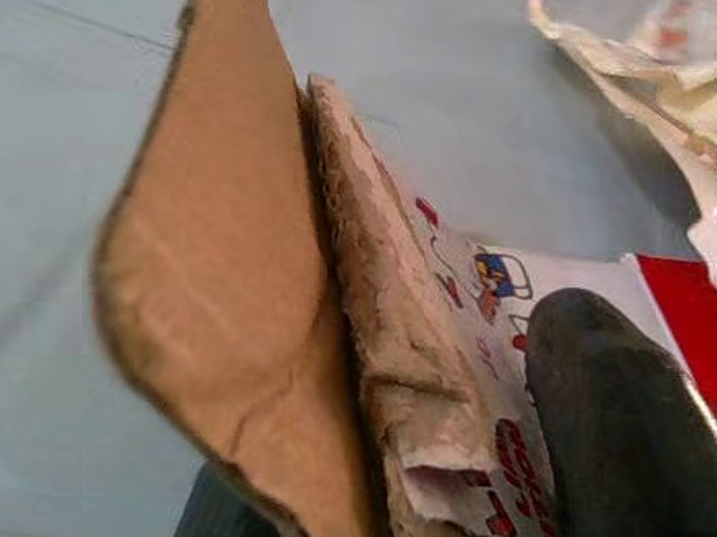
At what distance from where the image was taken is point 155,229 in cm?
7.3

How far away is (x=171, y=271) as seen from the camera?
7.3 centimetres

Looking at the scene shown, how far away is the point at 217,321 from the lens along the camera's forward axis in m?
0.078

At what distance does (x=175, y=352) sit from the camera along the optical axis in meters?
0.071

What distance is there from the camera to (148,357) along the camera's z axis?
6.7 cm

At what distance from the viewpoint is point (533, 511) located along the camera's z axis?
0.243 ft

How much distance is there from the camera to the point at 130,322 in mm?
66

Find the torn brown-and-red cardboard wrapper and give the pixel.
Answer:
(365, 375)
